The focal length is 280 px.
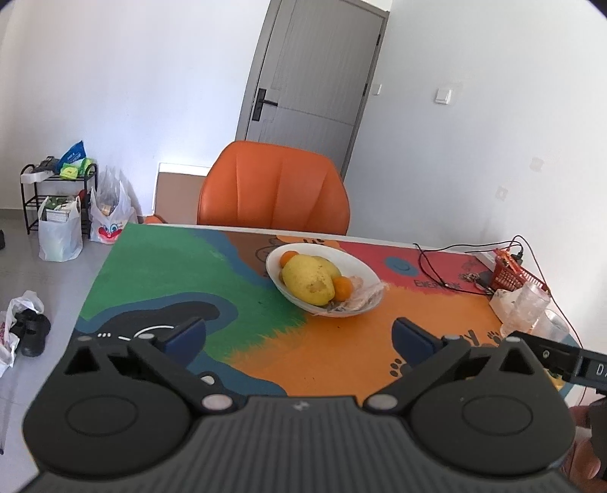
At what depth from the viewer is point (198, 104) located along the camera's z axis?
1598mm

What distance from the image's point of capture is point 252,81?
161.8 cm

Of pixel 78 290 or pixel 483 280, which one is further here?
pixel 78 290

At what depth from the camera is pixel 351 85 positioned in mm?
1804

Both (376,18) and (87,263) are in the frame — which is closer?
(87,263)

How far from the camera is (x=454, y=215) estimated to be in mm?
1135

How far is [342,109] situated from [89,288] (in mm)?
2051

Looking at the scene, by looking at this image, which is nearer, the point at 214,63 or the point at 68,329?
the point at 68,329

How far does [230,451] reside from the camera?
1.70 inches

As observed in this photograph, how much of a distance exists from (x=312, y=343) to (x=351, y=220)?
5.623 feet

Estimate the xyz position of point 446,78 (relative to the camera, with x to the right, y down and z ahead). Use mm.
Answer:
(765, -907, 1116)

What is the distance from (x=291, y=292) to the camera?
39.1 centimetres

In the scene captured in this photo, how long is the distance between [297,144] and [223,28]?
3.359 feet

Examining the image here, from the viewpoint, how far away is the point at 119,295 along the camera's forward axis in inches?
13.70

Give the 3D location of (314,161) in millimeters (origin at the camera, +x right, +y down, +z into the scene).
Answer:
(48, -303, 903)

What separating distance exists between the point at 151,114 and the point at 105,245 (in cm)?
93.7

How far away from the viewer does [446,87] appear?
44.29 inches

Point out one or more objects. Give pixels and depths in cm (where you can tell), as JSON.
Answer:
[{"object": "orange chair", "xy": [273, 195], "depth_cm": 89.2}, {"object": "red basket", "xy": [509, 273], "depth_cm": 63.9}, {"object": "white bowl", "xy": [360, 265], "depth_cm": 53.0}, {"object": "large yellow mango", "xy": [307, 280], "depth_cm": 37.6}, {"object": "rack", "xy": [57, 197]}]
